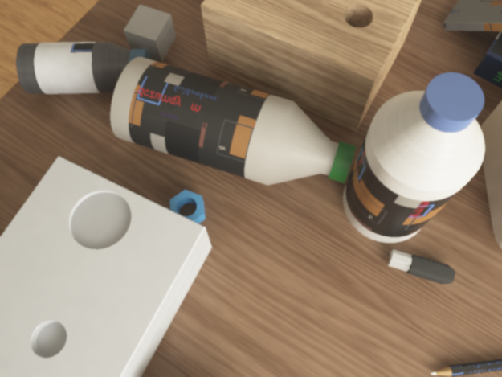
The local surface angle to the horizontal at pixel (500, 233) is 90 deg.
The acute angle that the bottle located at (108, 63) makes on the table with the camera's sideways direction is 1 deg.
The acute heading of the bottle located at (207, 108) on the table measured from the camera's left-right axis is 19 deg.
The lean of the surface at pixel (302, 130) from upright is 59 deg.
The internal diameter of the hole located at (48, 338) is 2 cm.
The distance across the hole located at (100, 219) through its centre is 4 cm.
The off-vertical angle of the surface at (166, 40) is 0 deg.
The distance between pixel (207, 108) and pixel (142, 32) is 12 cm.
